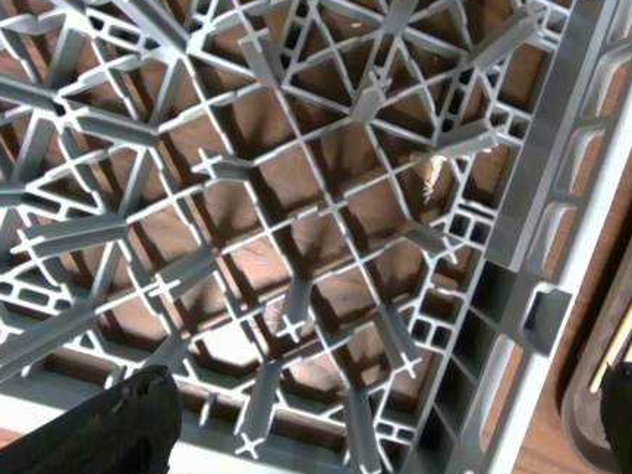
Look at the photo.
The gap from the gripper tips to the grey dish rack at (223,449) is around 220 mm.
